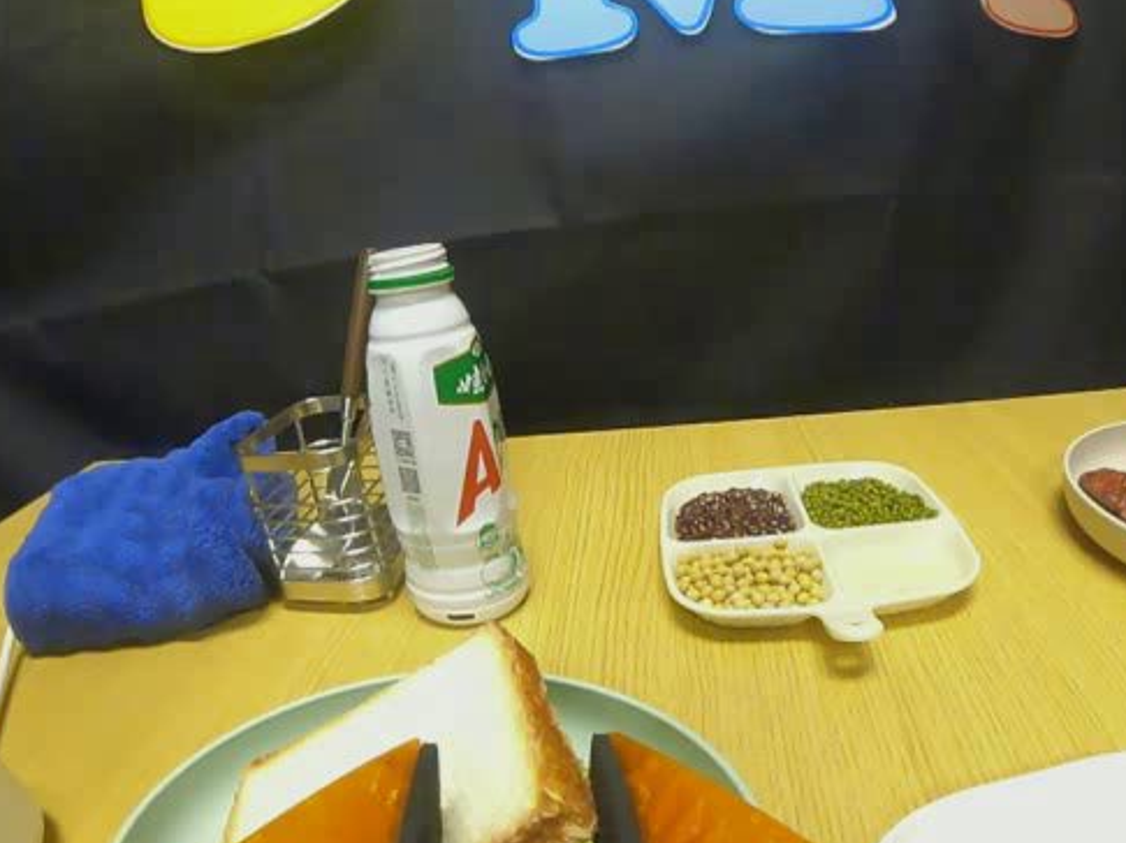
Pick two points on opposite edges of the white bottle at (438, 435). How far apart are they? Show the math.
True span: about 6.0 cm
Edge pixels: (375, 447), (498, 425)
Apparent span = sqrt((498 - 375)^2 + (447 - 425)^2) = 125 px
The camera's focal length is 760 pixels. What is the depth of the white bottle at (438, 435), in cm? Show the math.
Distance from the camera = focal length * true span / apparent span = 760 * 6.0 / 125 = 36.5 cm
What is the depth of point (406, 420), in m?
0.344
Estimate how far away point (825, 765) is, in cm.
24.2
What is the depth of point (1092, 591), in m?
0.294
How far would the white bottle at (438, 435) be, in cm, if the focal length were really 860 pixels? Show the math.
Distance from the camera = focal length * true span / apparent span = 860 * 6.0 / 125 = 41.3 cm
